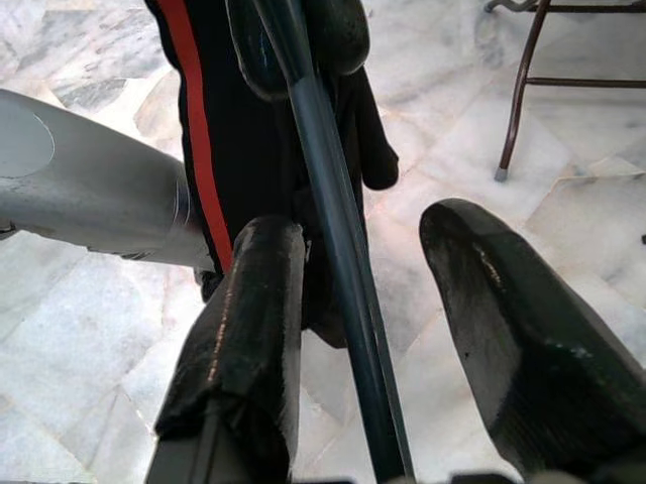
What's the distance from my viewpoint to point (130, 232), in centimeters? 29cm
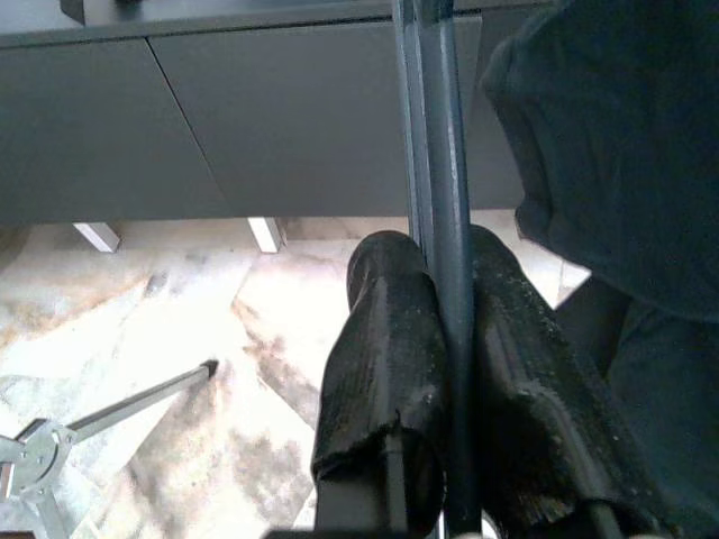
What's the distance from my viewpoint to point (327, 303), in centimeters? 94cm
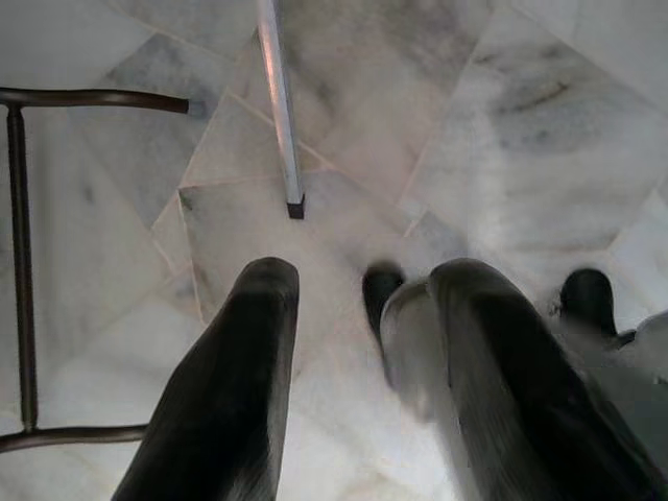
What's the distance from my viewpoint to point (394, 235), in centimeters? 64cm
